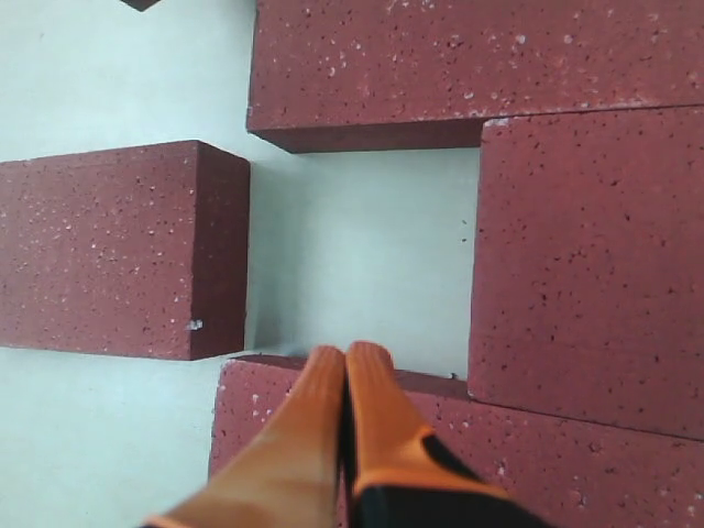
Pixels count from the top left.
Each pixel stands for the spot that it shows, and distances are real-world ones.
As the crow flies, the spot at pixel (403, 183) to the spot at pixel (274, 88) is 84 mm.
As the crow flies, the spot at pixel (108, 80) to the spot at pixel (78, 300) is 176 mm.
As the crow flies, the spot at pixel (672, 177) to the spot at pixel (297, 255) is 192 mm.
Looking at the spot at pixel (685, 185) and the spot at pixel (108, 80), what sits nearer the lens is the spot at pixel (685, 185).
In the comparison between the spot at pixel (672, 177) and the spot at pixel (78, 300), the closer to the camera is the spot at pixel (672, 177).
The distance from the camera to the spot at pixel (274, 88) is 284 mm.
